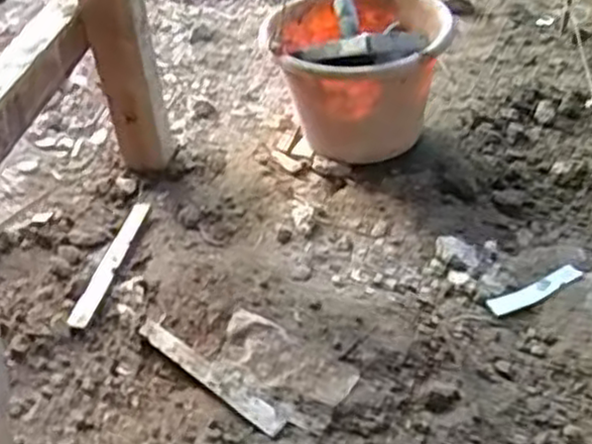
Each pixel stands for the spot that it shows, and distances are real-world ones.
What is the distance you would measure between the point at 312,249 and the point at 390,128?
201 millimetres

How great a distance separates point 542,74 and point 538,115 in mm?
139

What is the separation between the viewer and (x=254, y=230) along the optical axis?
3.081 feet

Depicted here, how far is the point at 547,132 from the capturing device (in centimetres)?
105.9

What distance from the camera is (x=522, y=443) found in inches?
27.95

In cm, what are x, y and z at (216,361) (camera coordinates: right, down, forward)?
(-8.1, 14.3, 78.0)

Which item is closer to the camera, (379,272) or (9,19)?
(379,272)

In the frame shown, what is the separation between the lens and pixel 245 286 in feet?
2.783

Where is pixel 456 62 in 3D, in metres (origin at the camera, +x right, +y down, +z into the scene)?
(0.261, -0.261, 1.228)

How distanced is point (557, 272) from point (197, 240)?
42.4cm

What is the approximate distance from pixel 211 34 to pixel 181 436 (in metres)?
0.781

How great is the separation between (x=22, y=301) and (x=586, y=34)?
3.227ft

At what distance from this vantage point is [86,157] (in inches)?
42.43

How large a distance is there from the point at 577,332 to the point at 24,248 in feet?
2.094

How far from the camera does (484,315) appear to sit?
81.9cm

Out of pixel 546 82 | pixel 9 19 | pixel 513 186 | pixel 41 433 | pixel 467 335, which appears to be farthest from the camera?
pixel 9 19

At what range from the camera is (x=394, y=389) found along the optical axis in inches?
29.89

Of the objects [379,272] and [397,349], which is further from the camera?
[379,272]

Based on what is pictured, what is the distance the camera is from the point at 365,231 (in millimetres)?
922

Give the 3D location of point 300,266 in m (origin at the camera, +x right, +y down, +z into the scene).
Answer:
(0.005, 0.052, 0.877)

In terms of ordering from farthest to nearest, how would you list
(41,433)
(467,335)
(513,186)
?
(513,186) > (467,335) > (41,433)

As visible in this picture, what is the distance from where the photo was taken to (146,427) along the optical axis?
732mm

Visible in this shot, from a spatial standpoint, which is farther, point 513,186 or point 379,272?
point 513,186
